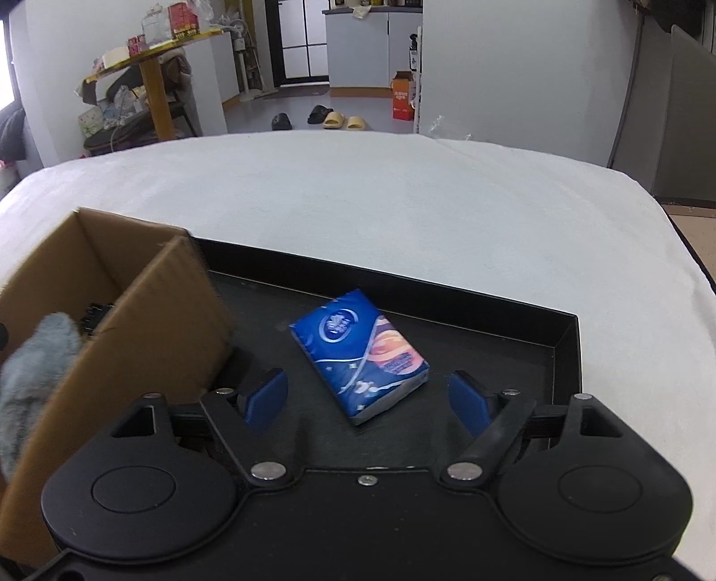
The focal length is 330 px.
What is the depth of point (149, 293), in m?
0.134
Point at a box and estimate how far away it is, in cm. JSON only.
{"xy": [403, 85], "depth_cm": 174.3}
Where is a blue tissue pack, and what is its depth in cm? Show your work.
Pixel: (369, 366)
Edges: (323, 377), (395, 329)
Size in the image = √((395 − 323)² + (377 − 329)²) = 87 px
True size ≈ 5.3 cm
Distance = focal length × true size / size in the image = 330 × 5.3 / 87 = 20.1 cm
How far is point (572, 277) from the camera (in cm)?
27.2
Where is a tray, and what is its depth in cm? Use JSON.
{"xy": [508, 343], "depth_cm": 21.7}
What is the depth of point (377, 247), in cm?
30.9
